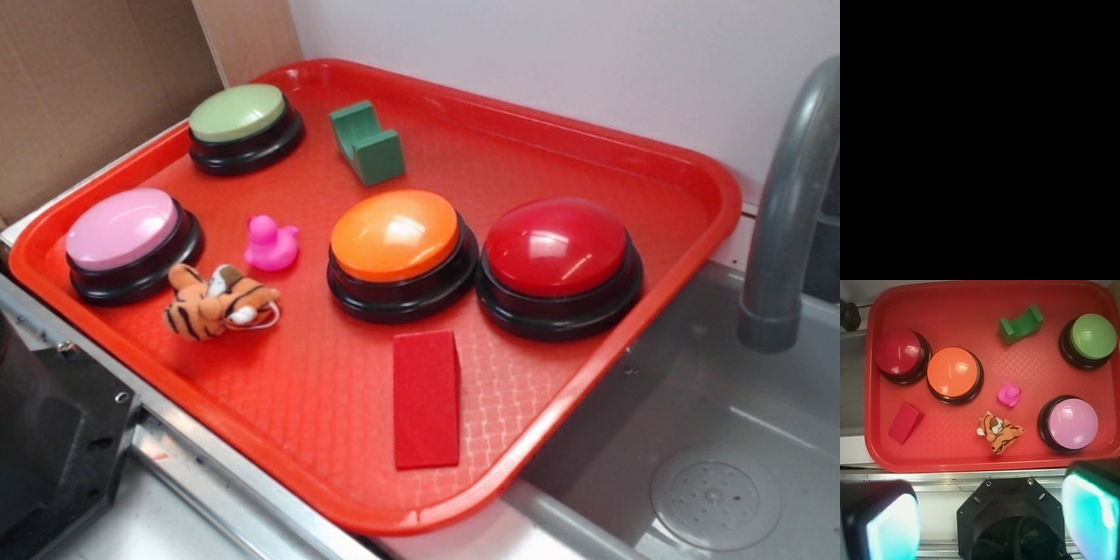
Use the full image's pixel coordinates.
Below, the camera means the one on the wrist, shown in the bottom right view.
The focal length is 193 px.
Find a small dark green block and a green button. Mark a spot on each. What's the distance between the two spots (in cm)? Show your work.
Small dark green block: at (1021, 325), depth ≈ 29.8 cm
Green button: at (1091, 337), depth ≈ 27.6 cm
Difference in the image plane ≈ 10.6 cm
Depth difference = 29.8 − 27.6 = 2.2 cm
Distance = √(difference in the image plane² + depth difference²) = √(10.6² + 2.2²) = 10.8 cm
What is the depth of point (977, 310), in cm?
31.2
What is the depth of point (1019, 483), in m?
0.27
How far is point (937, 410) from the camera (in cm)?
29.9
